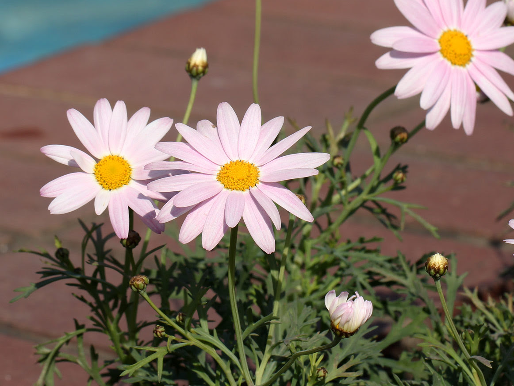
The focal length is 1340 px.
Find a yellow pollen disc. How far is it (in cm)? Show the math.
Location: (239, 175)
Endpoints: (216, 176), (260, 174)
Apparent span = sqrt((260 - 216)^2 + (176 - 174)^2) = 44 px
Real span ≈ 1.2 cm
Distance from the camera = focal length * real span / apparent span = 1340 * 1.2 / 44 = 36.5 cm
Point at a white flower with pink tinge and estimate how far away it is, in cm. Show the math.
Location: (233, 177)
Endpoints: (151, 188), (328, 154)
Apparent span = sqrt((328 - 151)^2 + (188 - 154)^2) = 180 px
Real span ≈ 5.0 cm
Distance from the camera = focal length * real span / apparent span = 1340 * 5.0 / 180 = 37.2 cm
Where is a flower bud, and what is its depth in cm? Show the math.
Location: (347, 312)
Endpoints: (324, 302), (366, 320)
Apparent span = sqrt((366 - 324)^2 + (320 - 302)^2) = 46 px
Real span ≈ 1.2 cm
Distance from the camera = focal length * real span / apparent span = 1340 * 1.2 / 46 = 35.0 cm
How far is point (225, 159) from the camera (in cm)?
37.9
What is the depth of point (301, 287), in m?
0.460
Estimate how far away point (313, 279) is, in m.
0.475
